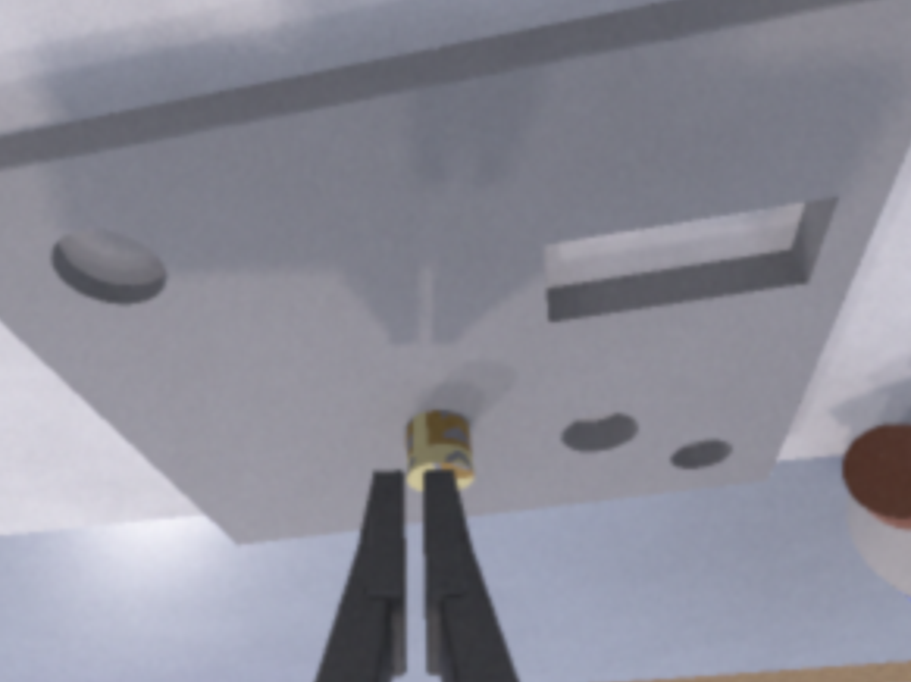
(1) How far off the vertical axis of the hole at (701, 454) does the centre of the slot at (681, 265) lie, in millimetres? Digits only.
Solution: 100
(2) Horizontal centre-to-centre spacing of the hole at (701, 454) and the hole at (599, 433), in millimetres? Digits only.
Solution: 42
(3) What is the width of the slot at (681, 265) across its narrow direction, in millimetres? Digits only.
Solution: 28
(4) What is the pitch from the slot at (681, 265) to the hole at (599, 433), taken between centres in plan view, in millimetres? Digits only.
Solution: 77
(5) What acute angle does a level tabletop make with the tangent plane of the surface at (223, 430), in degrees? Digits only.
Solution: 0
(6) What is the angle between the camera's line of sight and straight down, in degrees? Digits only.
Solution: 53
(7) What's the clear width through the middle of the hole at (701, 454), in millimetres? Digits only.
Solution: 20
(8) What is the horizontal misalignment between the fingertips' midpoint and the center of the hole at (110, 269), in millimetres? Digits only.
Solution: 68
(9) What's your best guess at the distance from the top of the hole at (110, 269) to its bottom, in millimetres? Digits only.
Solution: 6
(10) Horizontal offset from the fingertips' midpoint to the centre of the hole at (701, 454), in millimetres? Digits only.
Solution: 125
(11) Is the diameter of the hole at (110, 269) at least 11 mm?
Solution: yes
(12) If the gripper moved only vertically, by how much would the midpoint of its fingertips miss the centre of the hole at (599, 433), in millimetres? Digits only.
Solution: 86
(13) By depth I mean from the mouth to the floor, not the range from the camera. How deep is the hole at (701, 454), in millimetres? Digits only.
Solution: 8
